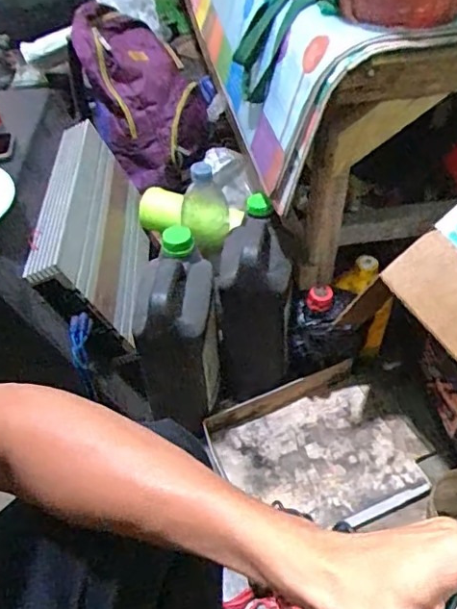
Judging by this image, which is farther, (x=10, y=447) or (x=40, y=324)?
(x=40, y=324)

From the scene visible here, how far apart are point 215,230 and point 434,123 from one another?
45.7 cm

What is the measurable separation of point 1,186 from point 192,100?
2.338 feet

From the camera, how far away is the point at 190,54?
242.9cm

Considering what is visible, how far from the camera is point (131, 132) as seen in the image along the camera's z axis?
47.78 inches

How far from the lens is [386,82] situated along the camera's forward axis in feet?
2.152

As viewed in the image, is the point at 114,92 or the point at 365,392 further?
the point at 114,92

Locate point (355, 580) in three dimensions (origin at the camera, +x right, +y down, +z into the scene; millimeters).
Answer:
(65, 142, 279)

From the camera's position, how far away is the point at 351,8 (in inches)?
26.72

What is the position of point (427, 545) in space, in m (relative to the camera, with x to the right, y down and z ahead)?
(0.102, 0.124, 0.279)

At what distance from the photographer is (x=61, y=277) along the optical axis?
762 millimetres

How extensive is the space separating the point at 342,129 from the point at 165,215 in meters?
0.442

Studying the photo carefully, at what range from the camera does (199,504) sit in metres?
0.324

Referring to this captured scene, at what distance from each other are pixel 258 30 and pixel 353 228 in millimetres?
344

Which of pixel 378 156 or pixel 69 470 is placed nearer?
pixel 69 470

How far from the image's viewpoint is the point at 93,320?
820 millimetres

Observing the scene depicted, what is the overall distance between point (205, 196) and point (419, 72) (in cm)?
36.9

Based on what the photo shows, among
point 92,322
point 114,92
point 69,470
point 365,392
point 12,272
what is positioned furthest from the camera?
point 114,92

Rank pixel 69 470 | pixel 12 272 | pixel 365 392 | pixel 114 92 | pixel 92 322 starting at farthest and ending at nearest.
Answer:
1. pixel 114 92
2. pixel 365 392
3. pixel 92 322
4. pixel 12 272
5. pixel 69 470

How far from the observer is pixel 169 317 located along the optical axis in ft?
2.455

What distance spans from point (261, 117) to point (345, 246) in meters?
0.269

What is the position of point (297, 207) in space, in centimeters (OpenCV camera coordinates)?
(12.9, -18.1, 100.9)

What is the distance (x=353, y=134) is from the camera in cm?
70.6
